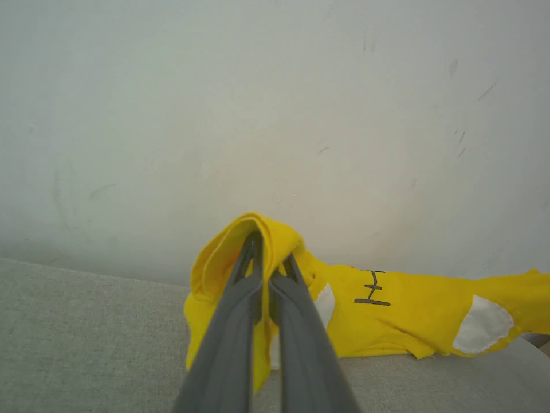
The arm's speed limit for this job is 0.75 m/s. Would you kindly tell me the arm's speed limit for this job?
0.75 m/s
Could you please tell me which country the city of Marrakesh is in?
Marrakesh is in Morocco.
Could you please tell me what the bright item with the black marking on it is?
It is a piece of yellow fabric that looks like a garment.
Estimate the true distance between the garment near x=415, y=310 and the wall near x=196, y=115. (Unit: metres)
~0.295 m
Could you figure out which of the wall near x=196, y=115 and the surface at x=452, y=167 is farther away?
the surface at x=452, y=167
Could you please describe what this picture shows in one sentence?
A dark gripper is holding up part of a yellow cloth item with white patches and black marking, which lies on a grey surface in front of a pale wall.
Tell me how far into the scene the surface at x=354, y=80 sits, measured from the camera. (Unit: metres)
~0.269 m
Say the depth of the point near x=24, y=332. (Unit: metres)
~0.157 m
